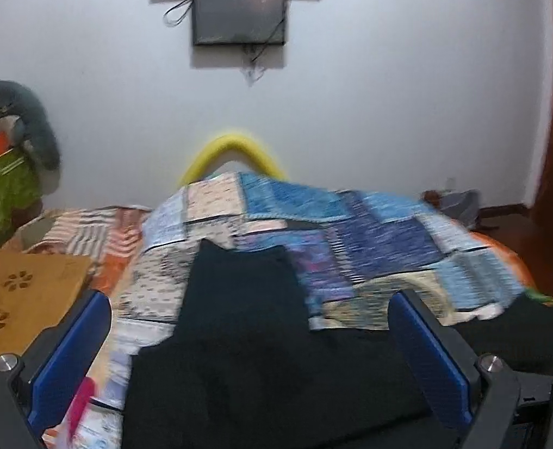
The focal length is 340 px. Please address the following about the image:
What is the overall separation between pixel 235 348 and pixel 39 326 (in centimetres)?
37.6

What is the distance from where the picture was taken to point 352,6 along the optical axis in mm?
1265

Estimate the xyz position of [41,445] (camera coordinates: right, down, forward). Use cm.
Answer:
(-4.8, 4.9, 4.6)

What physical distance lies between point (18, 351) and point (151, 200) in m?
1.197

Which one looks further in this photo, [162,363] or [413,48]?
[413,48]

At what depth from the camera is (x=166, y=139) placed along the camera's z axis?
4.667 feet

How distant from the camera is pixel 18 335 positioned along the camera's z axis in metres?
0.440

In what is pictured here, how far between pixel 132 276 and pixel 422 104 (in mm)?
1572

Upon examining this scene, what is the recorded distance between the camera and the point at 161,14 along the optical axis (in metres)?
1.157

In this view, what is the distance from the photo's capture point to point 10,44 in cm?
103.2

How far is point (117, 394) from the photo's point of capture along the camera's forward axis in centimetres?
34.8

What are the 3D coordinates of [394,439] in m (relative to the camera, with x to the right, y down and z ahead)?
(0.117, 0.209, 0.260)

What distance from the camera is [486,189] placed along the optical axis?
74.26 inches

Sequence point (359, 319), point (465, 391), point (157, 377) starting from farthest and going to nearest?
point (359, 319)
point (157, 377)
point (465, 391)

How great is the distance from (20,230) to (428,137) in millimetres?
1881

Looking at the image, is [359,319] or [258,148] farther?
[258,148]

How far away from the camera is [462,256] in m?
0.584

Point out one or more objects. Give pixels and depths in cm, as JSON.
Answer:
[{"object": "black fabric pants", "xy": [248, 390], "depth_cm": 35.2}]
